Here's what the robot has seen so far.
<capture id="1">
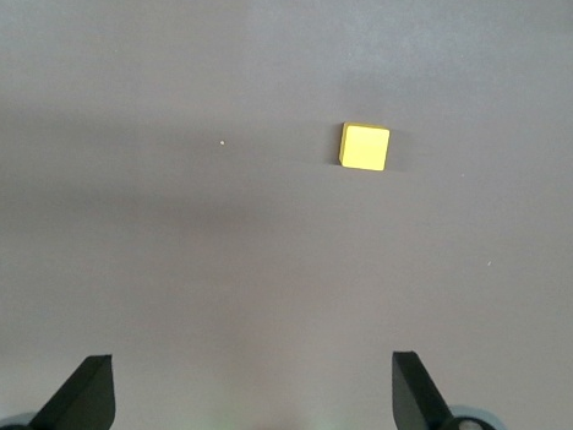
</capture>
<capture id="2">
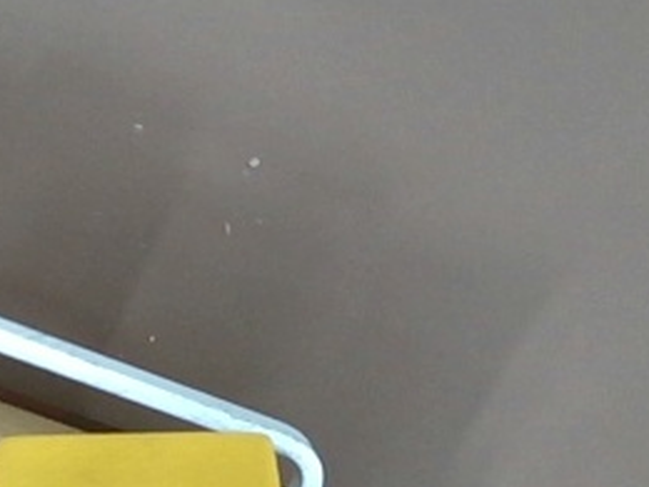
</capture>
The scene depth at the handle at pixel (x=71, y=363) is 0.30 m.
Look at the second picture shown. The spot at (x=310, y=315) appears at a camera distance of 0.47 m.
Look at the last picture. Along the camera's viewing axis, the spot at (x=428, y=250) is 0.47 m out.
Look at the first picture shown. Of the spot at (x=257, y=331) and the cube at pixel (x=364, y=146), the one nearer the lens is the cube at pixel (x=364, y=146).
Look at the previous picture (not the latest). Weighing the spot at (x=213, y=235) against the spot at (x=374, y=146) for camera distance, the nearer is the spot at (x=374, y=146).
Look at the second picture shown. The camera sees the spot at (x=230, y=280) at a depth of 0.45 m.
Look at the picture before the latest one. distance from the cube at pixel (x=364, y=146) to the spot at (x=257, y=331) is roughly 0.31 m
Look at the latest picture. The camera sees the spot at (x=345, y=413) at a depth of 0.49 m.
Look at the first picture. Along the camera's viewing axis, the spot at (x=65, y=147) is 0.62 m out.
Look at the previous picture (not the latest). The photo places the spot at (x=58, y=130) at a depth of 0.61 m.
